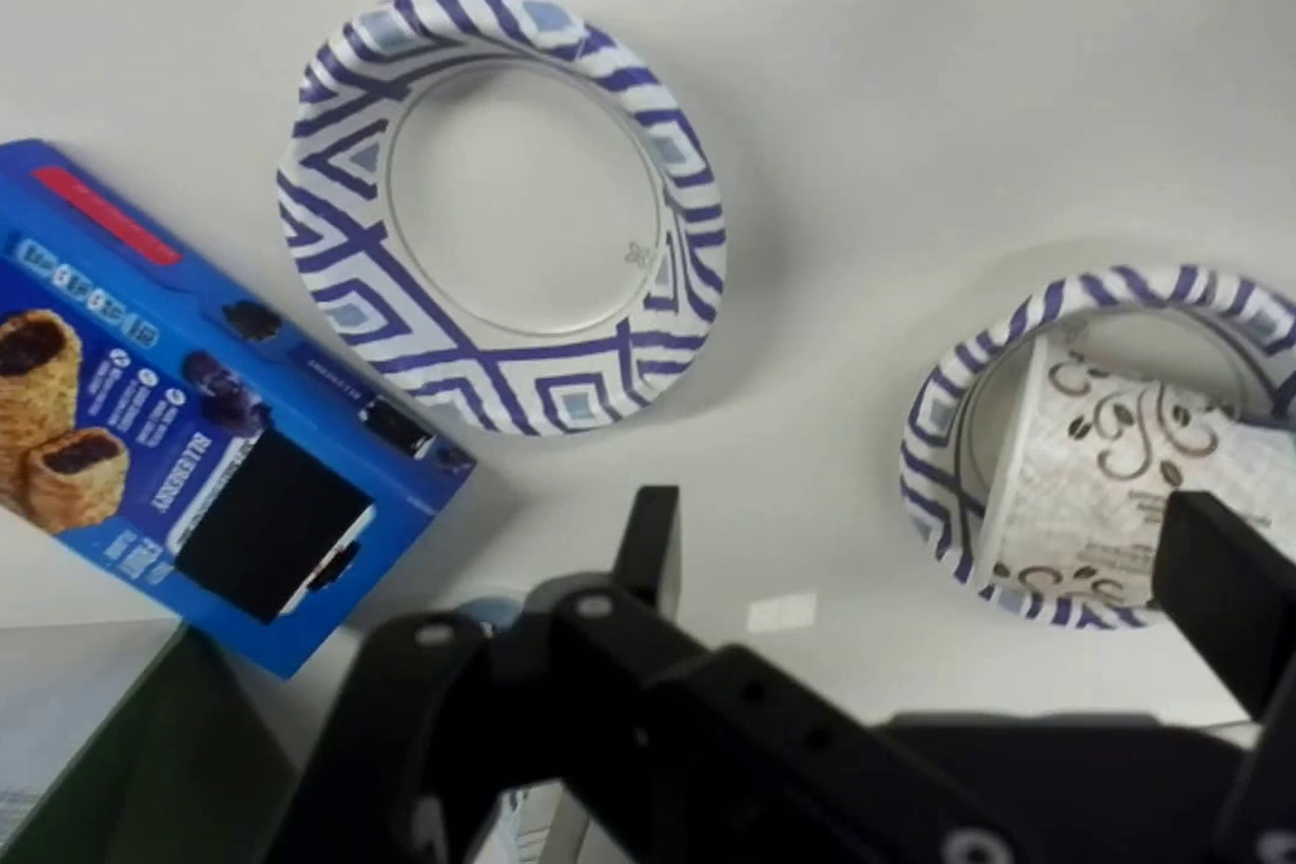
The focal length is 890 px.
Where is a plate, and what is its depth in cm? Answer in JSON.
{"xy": [505, 232], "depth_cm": 32.7}
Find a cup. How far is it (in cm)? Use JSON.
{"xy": [1123, 438], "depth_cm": 25.5}
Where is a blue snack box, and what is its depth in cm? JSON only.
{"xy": [188, 442], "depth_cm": 34.5}
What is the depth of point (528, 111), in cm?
30.4
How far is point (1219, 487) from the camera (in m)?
0.249
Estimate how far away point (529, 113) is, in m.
0.304
